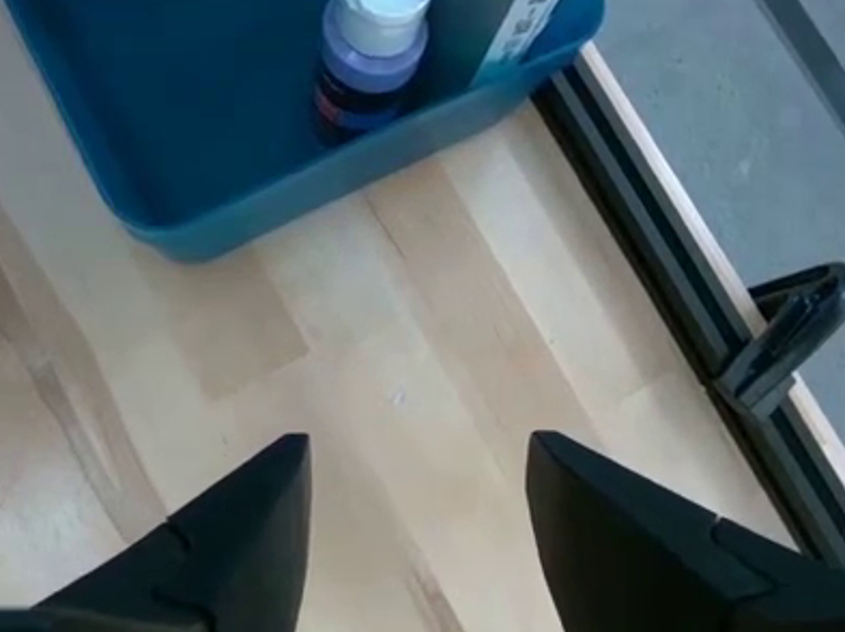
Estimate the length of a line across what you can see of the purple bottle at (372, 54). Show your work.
Actual span ≈ 3.1 cm
Endpoints: (322, 50), (421, 59)
Span in pixels = √((421 - 322)² + (59 - 50)²) = 99 px
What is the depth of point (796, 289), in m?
0.291
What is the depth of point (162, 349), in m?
0.268
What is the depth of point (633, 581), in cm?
7.3
